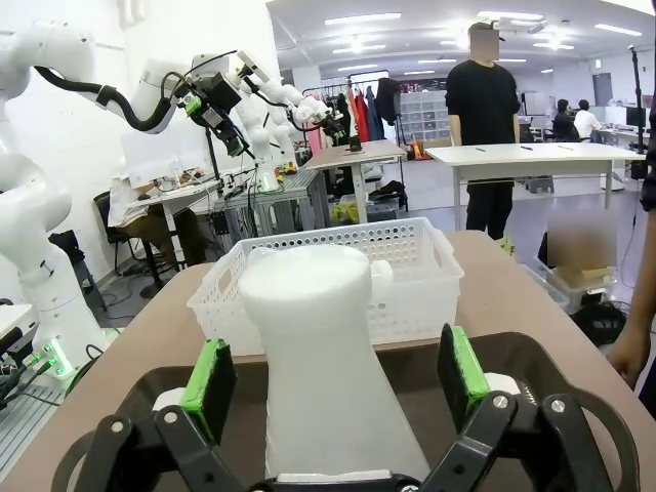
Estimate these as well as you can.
Ranking the point at 58,330 and the point at 528,410 by depth, the farther comes out as the point at 58,330.
Of the two, the point at 372,244 and the point at 309,109, the farther is the point at 309,109.
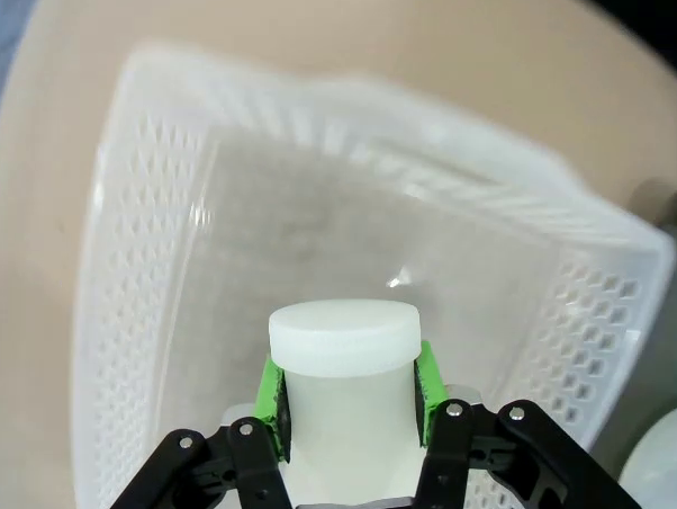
Ranking the point at 322,217 and the point at 415,402 by depth, the farther comes out as the point at 322,217.
Of the two, the point at 575,491 and the point at 29,54, the farther is the point at 29,54.
